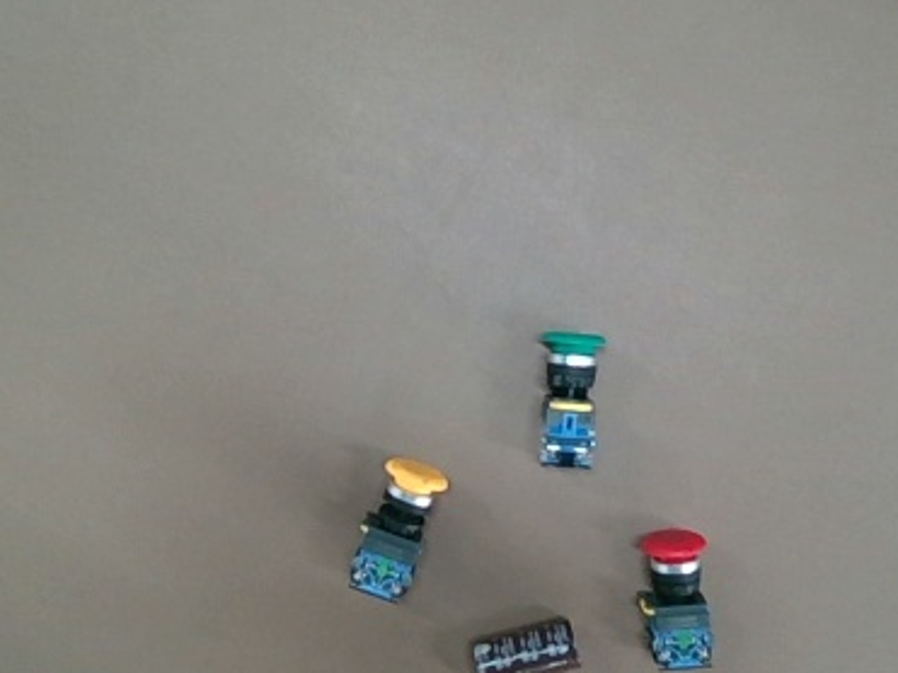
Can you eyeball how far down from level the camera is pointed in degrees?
about 87°

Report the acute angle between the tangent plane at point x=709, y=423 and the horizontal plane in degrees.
about 0°

